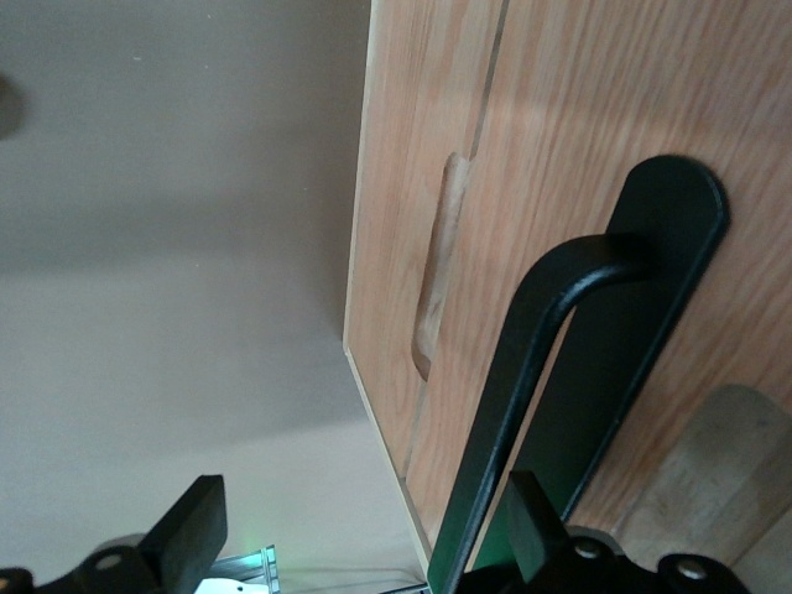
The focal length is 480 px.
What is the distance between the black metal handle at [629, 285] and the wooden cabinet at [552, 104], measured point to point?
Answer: 0.065 meters.
